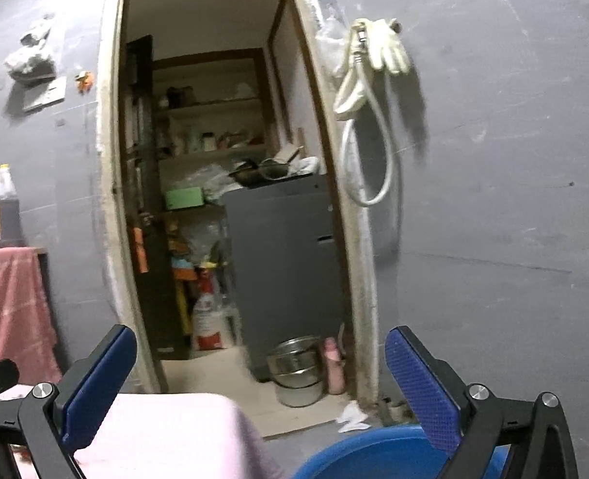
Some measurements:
Q1. The blue bucket at pixel 357,475 closer than the point at 340,370? Yes or no?
A1. Yes

Q2. I need to know: is the point at 271,29 nearer the camera than the point at 305,33 is? Yes or no?
A2. No

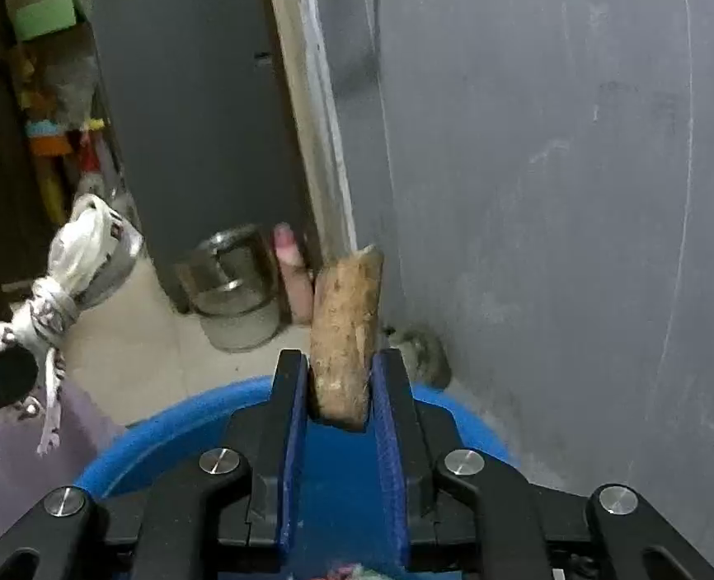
Q3. The brown husk at pixel 349,334 closer than the point at 127,28? Yes or no?
A3. Yes

Q4. I need to know: is the point at 343,78 nearer the camera than the point at 251,50 is? Yes or no?
A4. Yes

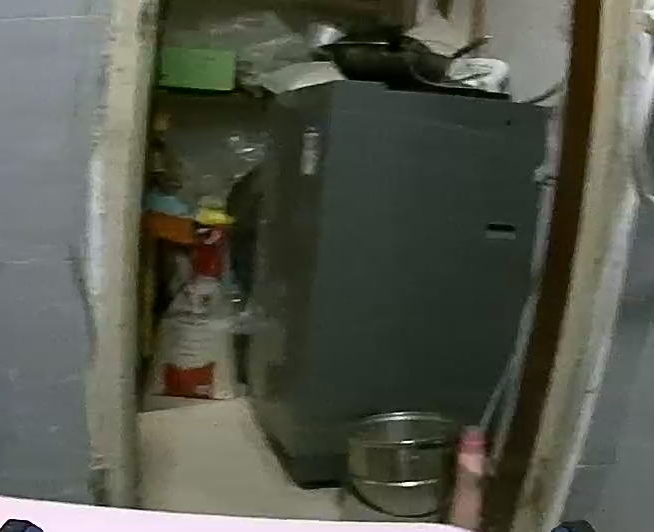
Q5. The point at 488,182 closer than the point at 510,32? Yes or no?
A5. Yes

Q6. I need to know: is the point at 401,1 nearer the camera than the point at 389,471 is? Yes or no?
A6. No

